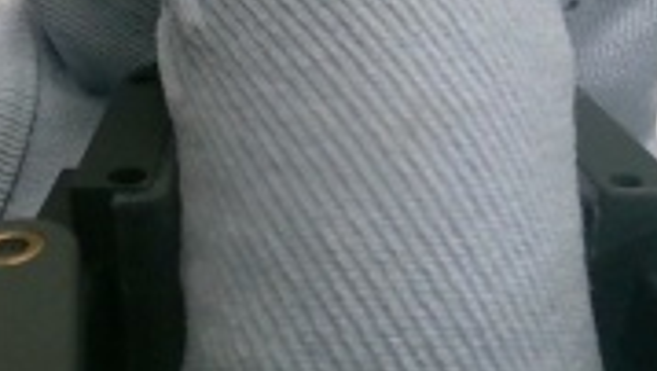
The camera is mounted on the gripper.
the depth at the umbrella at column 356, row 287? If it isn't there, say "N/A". N/A
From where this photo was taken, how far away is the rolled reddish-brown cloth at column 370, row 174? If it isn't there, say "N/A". N/A
